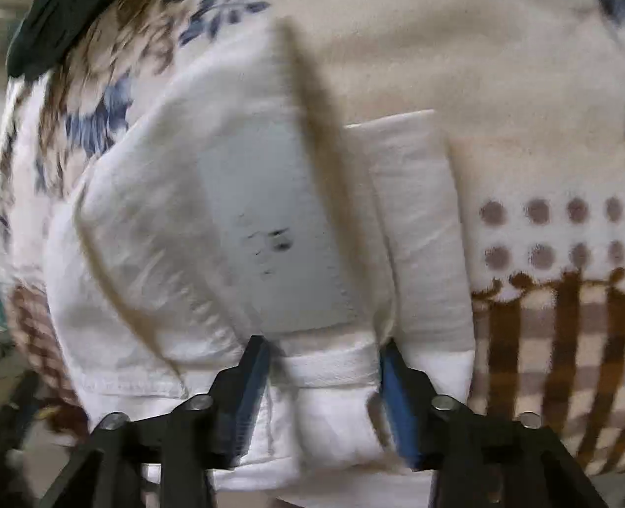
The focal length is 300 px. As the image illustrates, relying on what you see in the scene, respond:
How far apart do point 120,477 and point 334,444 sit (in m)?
0.08

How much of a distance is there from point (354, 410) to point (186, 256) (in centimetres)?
8.4

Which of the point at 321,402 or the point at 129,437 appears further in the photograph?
the point at 321,402

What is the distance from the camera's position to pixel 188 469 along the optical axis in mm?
50

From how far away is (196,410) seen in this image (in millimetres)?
70

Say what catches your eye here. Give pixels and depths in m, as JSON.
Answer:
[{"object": "pants", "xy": [244, 226], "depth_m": 0.096}]

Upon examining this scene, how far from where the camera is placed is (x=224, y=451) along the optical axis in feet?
0.20

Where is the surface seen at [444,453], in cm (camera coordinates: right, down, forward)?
(3.0, 4.6, 5.4)

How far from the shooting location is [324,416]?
10.4 centimetres

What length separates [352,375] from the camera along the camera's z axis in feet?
0.33

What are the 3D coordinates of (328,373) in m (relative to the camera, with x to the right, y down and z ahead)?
(0.006, 0.043, 0.102)

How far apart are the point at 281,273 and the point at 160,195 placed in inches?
2.09

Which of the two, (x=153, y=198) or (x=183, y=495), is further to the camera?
(x=153, y=198)

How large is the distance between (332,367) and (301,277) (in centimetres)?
3.4

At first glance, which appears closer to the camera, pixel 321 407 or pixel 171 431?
pixel 171 431

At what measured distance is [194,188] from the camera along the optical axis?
3.79 inches

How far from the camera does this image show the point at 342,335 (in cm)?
10.0

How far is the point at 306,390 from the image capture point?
107 mm
